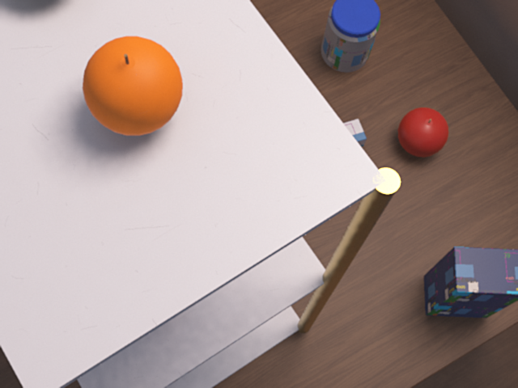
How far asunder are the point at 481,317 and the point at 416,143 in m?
0.294

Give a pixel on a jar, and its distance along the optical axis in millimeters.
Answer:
[350, 34], 1198 millimeters

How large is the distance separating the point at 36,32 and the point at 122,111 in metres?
0.135

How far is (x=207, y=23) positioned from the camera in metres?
0.601

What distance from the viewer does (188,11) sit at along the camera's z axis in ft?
1.982

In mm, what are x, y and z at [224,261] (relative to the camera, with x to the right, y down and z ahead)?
(-25, 49, 533)

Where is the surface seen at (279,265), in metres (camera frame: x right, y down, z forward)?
(0.024, 0.083, 0.855)

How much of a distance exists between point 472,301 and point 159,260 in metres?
0.656

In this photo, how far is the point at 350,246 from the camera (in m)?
0.697

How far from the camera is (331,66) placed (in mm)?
1304

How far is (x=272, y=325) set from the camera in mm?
1142

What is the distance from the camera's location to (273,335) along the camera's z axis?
44.77 inches

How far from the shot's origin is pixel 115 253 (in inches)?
20.94

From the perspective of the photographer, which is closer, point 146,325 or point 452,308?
point 146,325

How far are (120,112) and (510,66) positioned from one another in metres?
1.004

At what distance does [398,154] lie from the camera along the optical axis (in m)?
1.261

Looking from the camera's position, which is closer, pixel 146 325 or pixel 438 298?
pixel 146 325
